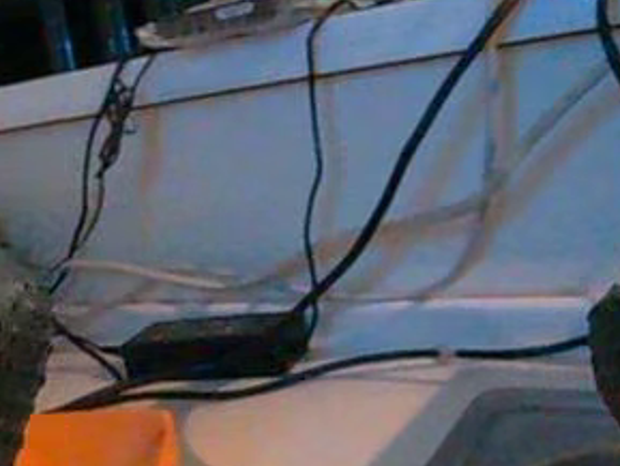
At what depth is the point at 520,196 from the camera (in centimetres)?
53.4

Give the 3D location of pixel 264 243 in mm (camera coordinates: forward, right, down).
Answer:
(624, -33, 8)

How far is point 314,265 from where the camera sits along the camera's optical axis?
1.982 feet

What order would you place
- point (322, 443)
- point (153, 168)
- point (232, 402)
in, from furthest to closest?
point (153, 168), point (232, 402), point (322, 443)

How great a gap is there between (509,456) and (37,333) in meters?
0.387

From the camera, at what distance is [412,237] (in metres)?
0.577

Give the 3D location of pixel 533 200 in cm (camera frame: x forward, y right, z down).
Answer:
(53.1, 13.6, -2.0)

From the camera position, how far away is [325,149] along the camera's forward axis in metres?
0.581

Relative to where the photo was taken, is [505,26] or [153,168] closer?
[505,26]

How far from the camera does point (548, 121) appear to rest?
1.659 feet

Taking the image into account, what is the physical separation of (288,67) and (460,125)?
0.401ft

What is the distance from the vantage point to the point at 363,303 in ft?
1.991

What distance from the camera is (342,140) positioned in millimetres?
573

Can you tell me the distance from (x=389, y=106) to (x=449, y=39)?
0.193ft

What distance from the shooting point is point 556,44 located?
0.493 meters

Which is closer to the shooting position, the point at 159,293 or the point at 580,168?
the point at 580,168

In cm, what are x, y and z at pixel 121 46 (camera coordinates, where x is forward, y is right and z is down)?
(71.5, -15.9, -15.7)

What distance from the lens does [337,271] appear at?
535 millimetres

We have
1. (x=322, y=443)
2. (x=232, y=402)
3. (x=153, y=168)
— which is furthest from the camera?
(x=153, y=168)

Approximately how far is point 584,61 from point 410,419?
0.739 ft

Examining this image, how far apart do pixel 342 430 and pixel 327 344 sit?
12.0 centimetres

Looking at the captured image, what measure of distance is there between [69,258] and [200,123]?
0.191 metres

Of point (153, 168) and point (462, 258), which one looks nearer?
point (462, 258)
